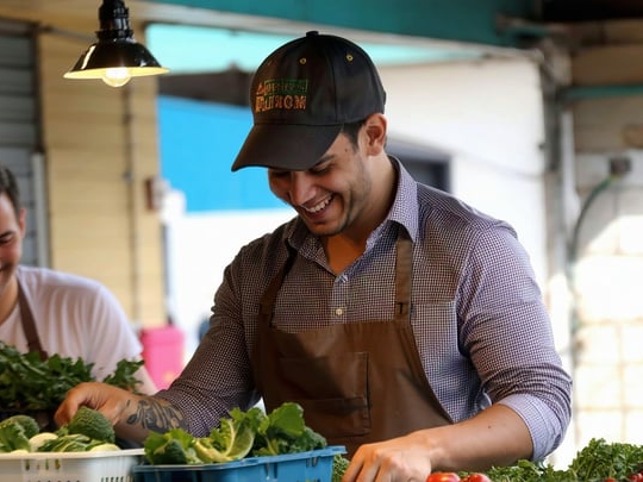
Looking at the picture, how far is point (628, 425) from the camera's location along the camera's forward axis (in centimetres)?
955

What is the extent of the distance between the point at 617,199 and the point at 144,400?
636cm

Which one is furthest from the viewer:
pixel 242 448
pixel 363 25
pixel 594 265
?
pixel 594 265

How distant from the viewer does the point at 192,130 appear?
16554mm

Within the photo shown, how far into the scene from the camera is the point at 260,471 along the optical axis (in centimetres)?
291

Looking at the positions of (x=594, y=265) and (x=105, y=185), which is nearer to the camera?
(x=105, y=185)

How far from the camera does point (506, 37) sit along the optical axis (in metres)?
8.98

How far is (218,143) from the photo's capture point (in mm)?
17350

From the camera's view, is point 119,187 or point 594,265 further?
point 594,265

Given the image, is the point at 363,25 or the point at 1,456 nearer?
the point at 1,456

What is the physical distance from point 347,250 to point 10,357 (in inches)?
48.2

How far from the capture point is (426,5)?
319 inches

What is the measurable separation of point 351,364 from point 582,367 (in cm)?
616

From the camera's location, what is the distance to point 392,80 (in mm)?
11435

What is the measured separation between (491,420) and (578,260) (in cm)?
655

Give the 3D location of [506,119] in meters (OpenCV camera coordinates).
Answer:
(1.38, -0.90, 10.63)

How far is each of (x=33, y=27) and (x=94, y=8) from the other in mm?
759

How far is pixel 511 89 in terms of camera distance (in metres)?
10.3

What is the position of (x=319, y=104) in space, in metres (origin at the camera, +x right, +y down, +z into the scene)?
(0.00, -0.35, 3.68)

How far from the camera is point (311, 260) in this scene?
401 centimetres

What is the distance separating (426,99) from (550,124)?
1.84 m

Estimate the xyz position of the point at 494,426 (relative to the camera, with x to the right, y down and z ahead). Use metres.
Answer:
(0.42, 0.45, 3.44)

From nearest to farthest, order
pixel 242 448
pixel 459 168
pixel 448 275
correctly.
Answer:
1. pixel 242 448
2. pixel 448 275
3. pixel 459 168
